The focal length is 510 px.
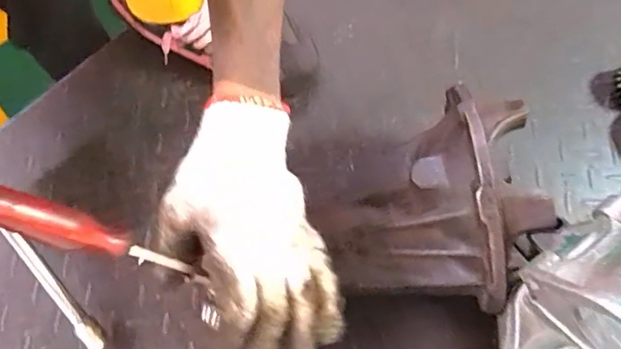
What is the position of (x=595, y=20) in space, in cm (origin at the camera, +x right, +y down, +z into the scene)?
(32.2, -17.9, 65.0)

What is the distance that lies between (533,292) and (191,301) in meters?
0.307

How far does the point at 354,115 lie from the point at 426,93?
0.088 meters

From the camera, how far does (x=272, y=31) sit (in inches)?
14.95

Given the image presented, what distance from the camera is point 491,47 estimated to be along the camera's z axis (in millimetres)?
620

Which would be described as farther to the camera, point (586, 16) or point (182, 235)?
point (586, 16)

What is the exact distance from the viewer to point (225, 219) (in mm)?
335

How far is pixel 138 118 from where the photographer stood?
1.807 feet

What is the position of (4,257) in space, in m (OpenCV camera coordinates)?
(-0.320, 0.087, 0.487)

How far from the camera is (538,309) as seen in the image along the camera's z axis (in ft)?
1.302

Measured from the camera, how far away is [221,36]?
37.0 cm

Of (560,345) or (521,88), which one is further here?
(521,88)

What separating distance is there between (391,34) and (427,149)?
22.7 cm

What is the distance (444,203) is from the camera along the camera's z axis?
41.9 cm

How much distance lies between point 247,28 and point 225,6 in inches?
0.99

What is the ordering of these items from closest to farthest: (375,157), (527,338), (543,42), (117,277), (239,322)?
(239,322)
(527,338)
(117,277)
(375,157)
(543,42)

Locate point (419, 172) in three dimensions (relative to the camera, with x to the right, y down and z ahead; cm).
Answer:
(8.5, -0.2, 43.3)

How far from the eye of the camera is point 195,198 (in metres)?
0.348

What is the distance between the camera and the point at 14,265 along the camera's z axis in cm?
48.9

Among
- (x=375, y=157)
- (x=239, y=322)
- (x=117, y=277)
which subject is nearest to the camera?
(x=239, y=322)

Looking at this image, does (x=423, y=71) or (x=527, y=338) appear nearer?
(x=527, y=338)

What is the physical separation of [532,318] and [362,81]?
31.2cm

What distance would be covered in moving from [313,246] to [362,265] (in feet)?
0.341
